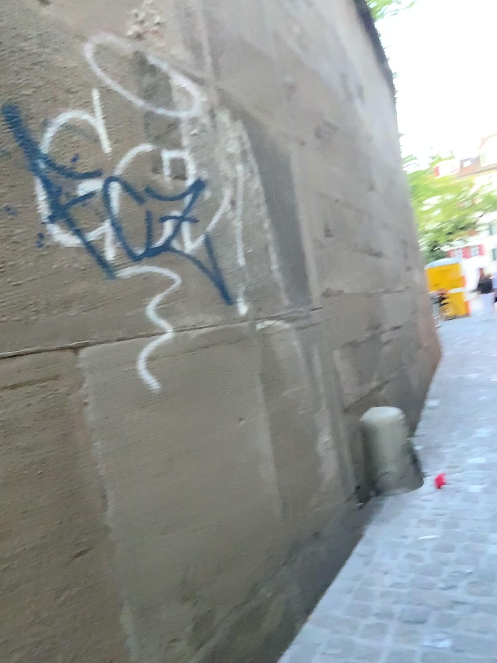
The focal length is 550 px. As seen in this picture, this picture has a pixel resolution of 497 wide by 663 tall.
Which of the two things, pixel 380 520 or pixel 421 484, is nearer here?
pixel 380 520

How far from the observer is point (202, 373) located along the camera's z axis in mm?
1796

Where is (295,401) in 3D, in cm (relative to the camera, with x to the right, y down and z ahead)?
(20, 32, 230)

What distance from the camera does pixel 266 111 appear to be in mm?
2523

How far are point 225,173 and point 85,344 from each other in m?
1.00

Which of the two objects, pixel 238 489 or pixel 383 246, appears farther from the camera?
pixel 383 246

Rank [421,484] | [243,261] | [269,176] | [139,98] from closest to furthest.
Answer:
[139,98] → [243,261] → [269,176] → [421,484]

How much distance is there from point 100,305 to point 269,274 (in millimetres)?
969

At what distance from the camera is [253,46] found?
238 cm

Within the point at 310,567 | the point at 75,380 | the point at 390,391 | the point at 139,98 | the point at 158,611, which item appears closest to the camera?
the point at 75,380

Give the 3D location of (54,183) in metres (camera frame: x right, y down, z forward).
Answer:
(-0.47, -0.34, 1.36)

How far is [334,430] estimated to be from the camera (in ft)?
8.53

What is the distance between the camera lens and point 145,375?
155 centimetres

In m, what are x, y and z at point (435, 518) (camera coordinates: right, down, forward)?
(0.93, 0.96, 2.73)

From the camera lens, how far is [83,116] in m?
1.49

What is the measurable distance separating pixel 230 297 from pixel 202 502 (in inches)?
27.9

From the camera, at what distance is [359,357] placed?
3494mm

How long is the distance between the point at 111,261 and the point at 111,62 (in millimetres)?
643

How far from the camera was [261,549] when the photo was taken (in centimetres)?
198

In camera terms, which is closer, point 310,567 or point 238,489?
point 238,489

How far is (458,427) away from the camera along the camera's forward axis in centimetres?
415

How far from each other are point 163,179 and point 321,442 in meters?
1.40

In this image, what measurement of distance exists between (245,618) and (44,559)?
3.11 ft
